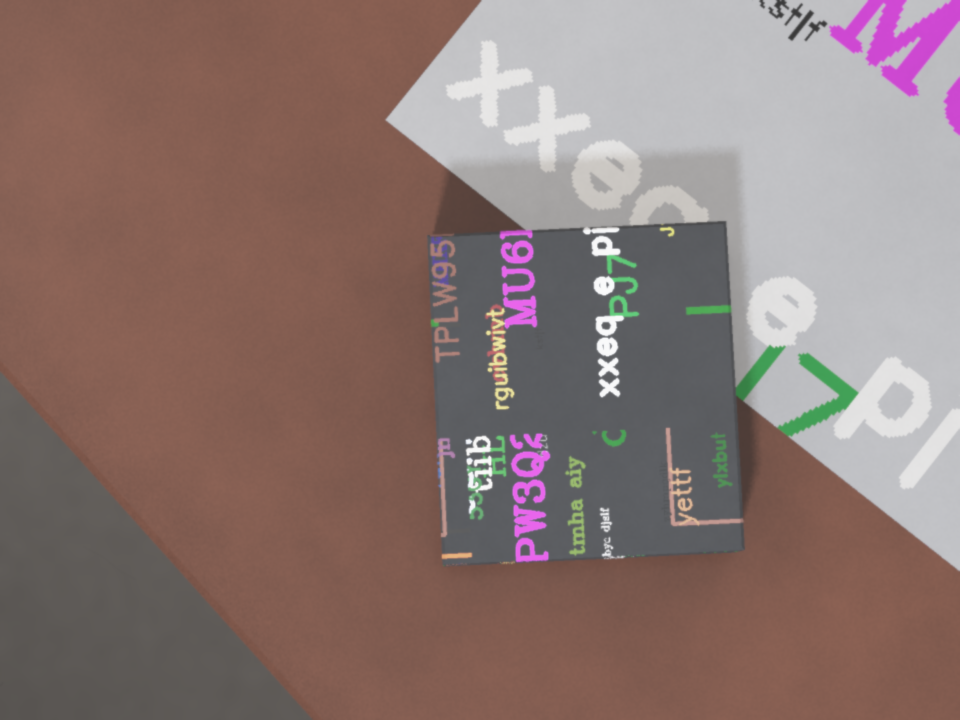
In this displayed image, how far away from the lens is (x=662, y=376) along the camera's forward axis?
26.41 inches

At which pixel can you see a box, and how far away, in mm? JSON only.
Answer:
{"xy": [585, 393], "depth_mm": 670}

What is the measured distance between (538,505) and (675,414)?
0.04 m

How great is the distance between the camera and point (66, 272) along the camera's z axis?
0.70 metres

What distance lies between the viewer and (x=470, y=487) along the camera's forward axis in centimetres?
66.8

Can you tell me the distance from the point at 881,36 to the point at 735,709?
17.6cm

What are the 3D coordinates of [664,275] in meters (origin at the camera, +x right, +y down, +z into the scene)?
(0.045, -0.021, 0.673)

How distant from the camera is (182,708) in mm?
1610

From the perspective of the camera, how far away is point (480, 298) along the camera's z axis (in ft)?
2.21

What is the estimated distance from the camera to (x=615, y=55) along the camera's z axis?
70.8cm

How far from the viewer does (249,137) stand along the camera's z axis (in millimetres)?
707

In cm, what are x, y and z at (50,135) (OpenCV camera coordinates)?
(-11.0, -5.7, 70.7)

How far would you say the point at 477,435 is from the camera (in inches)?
26.36

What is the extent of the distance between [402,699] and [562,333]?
0.10 m

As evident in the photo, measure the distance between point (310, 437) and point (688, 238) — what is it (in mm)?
109
